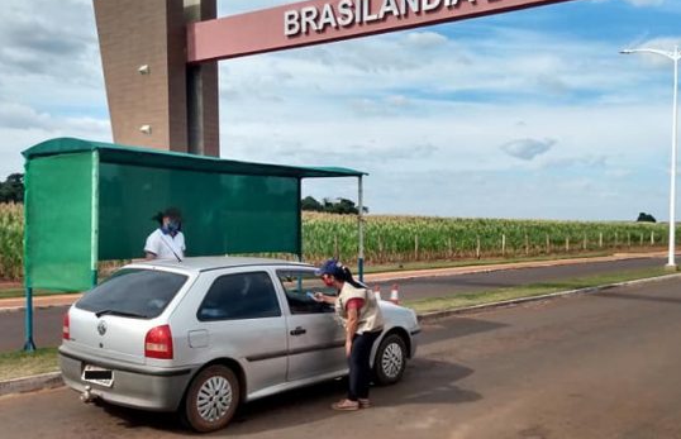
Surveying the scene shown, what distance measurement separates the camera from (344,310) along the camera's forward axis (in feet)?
24.7

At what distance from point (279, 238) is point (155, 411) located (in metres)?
7.25

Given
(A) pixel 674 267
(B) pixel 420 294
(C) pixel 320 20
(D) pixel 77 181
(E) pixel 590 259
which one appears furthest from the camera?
(E) pixel 590 259

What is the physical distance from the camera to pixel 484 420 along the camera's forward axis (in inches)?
275

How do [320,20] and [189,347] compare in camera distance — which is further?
[320,20]

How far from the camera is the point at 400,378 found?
28.4 ft

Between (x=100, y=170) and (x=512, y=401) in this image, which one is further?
(x=100, y=170)

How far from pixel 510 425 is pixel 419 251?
104ft

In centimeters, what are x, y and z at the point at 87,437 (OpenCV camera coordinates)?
(-212, 183, 646)

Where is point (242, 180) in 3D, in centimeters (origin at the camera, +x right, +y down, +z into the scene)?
(-169, -68, 1299)

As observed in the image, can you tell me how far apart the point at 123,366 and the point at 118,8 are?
1209 centimetres

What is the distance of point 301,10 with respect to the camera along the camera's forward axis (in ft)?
48.4

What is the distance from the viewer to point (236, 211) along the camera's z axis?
12.9 metres

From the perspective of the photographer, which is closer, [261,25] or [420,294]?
[261,25]

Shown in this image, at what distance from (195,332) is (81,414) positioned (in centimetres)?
166

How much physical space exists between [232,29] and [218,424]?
10.6 metres

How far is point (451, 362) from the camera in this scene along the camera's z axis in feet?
32.1

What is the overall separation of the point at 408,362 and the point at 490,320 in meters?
4.64

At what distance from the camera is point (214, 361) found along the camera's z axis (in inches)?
258

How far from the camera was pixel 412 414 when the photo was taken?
7.22m

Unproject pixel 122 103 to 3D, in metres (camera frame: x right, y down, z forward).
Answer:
(-4.73, -2.53, 16.49)

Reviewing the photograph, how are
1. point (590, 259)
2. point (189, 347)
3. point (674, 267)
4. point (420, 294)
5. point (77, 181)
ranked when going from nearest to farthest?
1. point (189, 347)
2. point (77, 181)
3. point (420, 294)
4. point (674, 267)
5. point (590, 259)

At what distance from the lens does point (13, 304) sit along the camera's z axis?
53.5 feet
